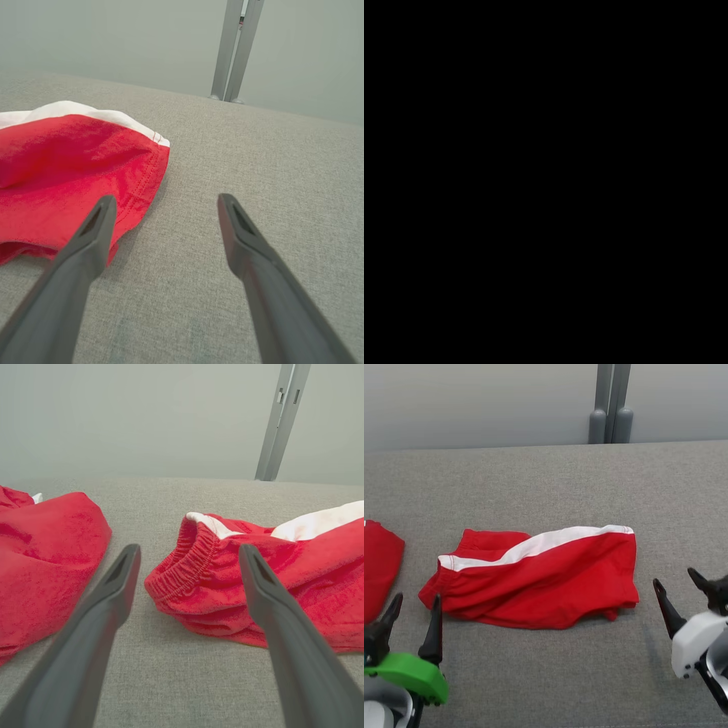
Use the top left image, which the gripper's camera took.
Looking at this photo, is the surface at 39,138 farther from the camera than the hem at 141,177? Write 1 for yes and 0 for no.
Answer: 0
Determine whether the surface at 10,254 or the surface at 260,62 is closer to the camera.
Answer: surface at 10,254
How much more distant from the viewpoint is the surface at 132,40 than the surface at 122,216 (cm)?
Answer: 46.0
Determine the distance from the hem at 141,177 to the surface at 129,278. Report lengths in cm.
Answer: 8.1
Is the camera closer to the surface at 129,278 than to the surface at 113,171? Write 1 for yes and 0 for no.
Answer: 1
